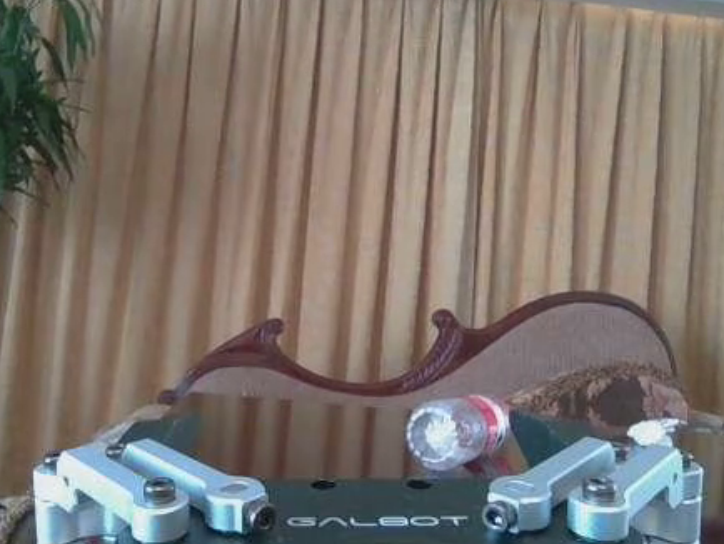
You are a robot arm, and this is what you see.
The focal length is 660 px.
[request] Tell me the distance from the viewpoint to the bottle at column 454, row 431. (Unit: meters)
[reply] 0.60m.
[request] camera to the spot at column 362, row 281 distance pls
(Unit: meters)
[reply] 2.70m.
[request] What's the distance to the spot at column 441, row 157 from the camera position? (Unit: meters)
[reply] 2.75m.
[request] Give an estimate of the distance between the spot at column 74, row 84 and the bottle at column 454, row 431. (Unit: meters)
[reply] 2.52m.
